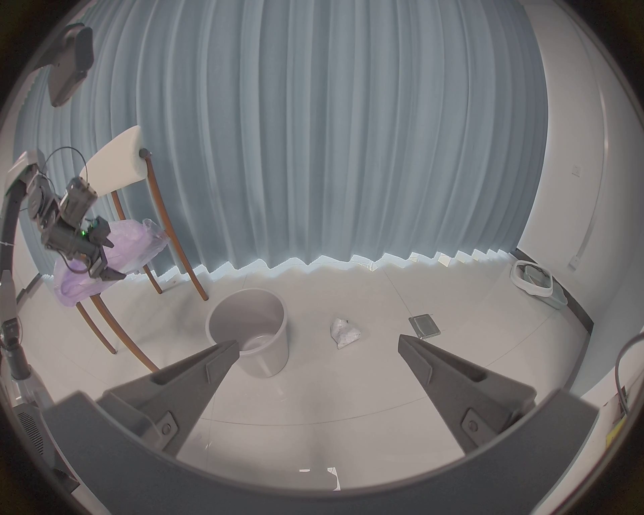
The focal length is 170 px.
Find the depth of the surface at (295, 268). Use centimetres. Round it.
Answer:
Estimated at 95 centimetres.
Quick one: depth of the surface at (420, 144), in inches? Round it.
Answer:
Roughly 26 inches from the viewpoint.
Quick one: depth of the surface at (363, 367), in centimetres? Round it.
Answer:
Roughly 51 centimetres.
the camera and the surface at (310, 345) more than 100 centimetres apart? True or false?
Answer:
False
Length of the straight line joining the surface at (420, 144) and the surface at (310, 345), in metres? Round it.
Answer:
Best guess: 1.00 metres.
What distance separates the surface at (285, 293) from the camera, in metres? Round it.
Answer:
Its depth is about 0.80 metres.
